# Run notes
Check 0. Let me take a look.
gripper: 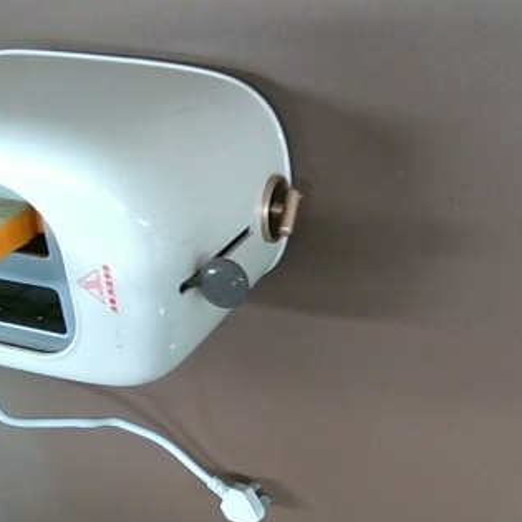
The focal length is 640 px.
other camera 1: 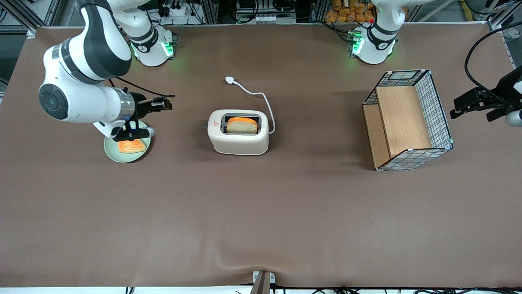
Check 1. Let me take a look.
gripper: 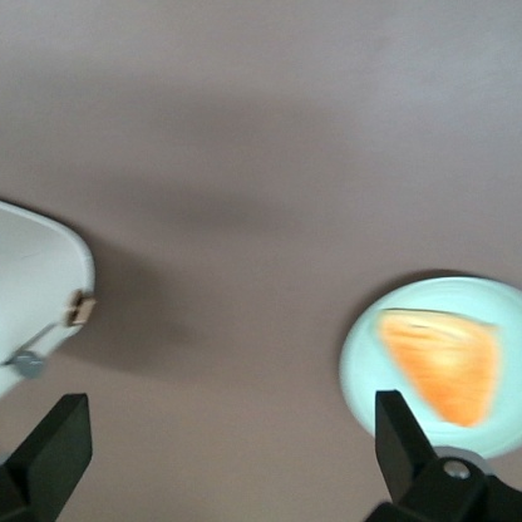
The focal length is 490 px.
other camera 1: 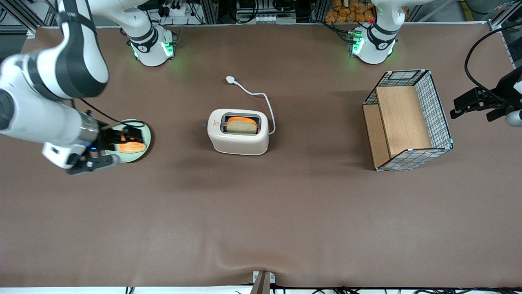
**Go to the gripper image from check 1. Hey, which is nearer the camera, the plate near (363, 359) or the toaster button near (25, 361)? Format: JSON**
{"answer": "toaster button"}

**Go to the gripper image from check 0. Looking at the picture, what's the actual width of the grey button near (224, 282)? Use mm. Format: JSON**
{"answer_mm": 24}

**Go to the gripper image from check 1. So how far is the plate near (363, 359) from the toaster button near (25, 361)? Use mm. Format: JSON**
{"answer_mm": 301}

